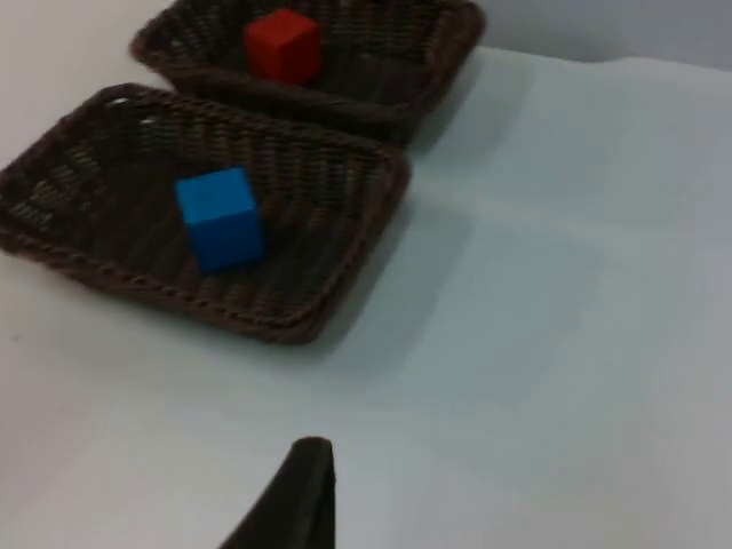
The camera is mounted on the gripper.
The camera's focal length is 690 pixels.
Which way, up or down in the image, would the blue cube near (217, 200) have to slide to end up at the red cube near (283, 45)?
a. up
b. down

a

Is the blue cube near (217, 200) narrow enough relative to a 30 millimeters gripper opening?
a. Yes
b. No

b

